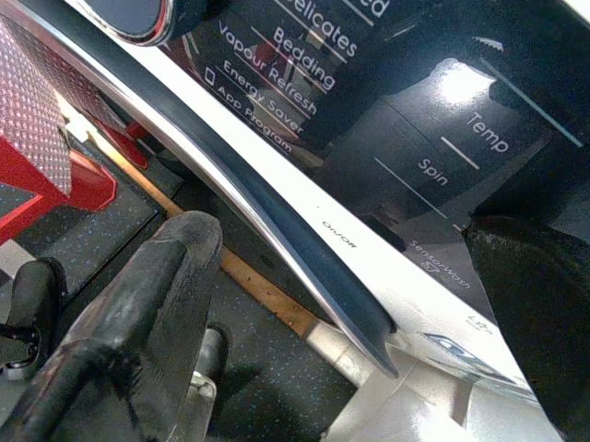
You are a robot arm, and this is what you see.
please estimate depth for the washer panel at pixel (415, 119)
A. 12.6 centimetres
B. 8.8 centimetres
B
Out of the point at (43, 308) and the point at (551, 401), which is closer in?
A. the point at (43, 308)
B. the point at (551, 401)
B
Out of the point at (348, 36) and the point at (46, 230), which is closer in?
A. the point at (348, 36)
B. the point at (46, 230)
A
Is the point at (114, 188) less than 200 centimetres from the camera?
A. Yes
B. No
A
